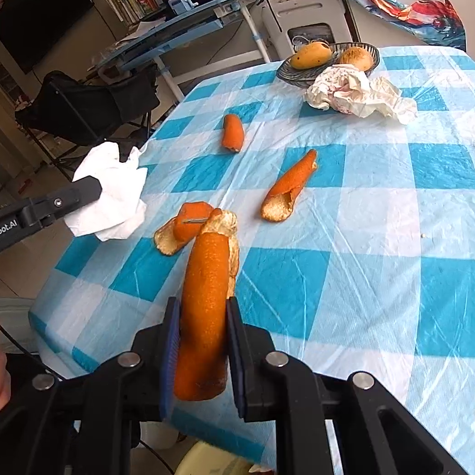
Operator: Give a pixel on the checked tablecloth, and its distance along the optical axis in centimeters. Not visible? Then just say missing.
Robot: (431, 215), 13 centimeters
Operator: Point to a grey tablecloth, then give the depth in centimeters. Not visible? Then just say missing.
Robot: missing
